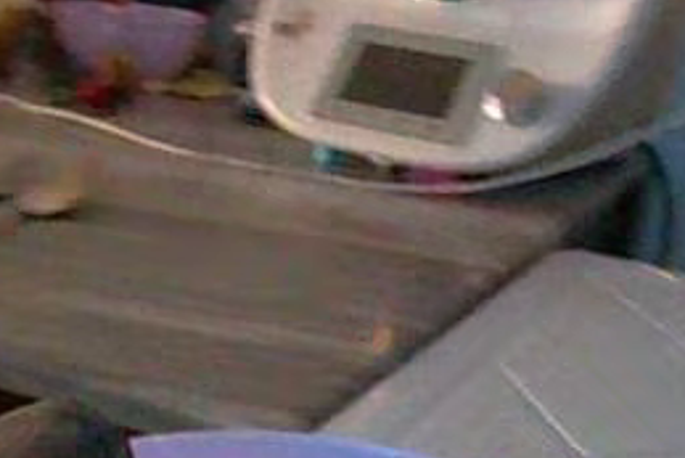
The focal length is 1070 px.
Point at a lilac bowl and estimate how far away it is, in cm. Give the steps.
Position in the image: (154, 35)
Opposite edges: (56, 29), (198, 48)
Size in the image = sqrt((198 - 56)^2 + (48 - 29)^2) = 143 px
Actual size: about 13.6 cm
Depth = focal length * actual size / size in the image = 1070 * 13.6 / 143 = 101.8 cm
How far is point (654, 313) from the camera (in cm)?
60.9
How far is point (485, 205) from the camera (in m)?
0.79
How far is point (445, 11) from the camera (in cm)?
72.1
